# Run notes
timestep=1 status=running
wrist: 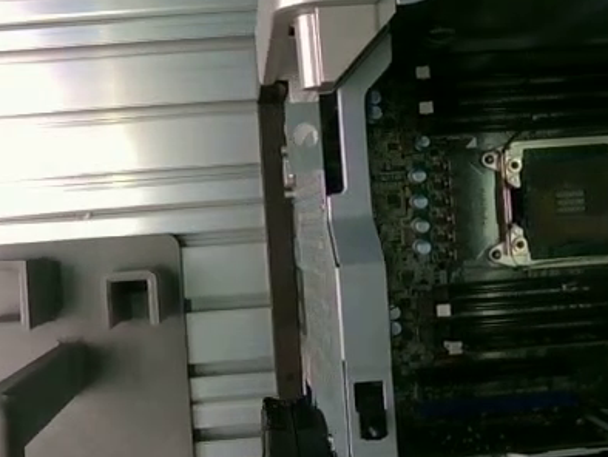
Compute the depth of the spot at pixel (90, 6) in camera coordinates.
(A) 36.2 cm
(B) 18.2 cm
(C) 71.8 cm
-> A
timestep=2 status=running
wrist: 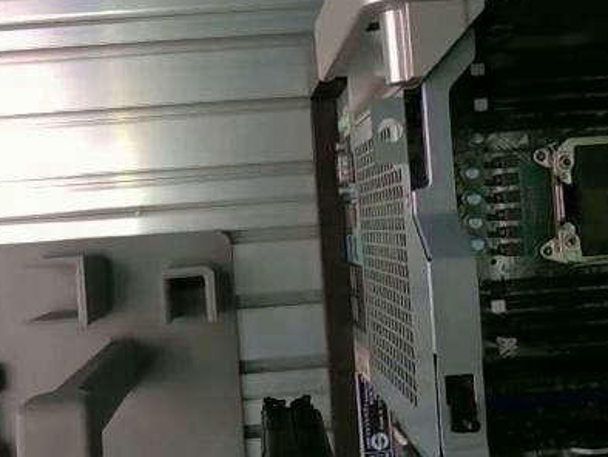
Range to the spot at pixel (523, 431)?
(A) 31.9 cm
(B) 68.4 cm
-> A
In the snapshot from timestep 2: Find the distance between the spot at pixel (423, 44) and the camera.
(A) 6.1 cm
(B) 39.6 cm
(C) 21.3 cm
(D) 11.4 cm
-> C
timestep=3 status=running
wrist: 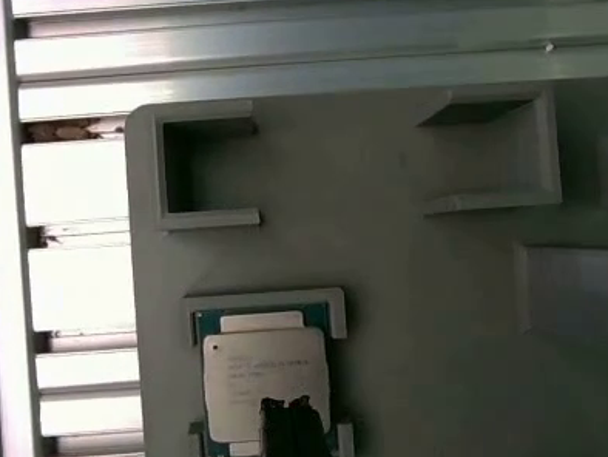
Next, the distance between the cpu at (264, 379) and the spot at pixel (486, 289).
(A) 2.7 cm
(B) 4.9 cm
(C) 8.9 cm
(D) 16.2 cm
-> C
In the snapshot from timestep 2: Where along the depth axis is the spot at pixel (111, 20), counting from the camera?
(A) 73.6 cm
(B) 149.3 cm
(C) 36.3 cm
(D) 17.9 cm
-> C
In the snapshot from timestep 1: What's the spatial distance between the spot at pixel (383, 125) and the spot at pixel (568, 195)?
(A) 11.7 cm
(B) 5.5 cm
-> A
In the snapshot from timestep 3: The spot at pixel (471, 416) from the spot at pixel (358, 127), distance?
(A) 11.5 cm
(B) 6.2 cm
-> A
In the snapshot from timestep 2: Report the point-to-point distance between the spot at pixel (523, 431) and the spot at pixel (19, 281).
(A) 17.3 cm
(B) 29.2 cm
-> B
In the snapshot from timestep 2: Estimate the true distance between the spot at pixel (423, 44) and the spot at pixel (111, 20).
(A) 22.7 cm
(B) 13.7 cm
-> A
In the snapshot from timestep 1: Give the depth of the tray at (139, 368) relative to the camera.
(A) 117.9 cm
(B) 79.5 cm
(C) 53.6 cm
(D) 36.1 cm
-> D
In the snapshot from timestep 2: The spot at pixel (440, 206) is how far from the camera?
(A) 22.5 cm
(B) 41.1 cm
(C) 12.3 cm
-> A
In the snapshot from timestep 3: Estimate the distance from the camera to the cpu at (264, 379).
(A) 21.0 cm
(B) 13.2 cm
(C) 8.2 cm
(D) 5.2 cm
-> A
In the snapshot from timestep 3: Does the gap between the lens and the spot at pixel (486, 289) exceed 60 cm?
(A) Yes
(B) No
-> B
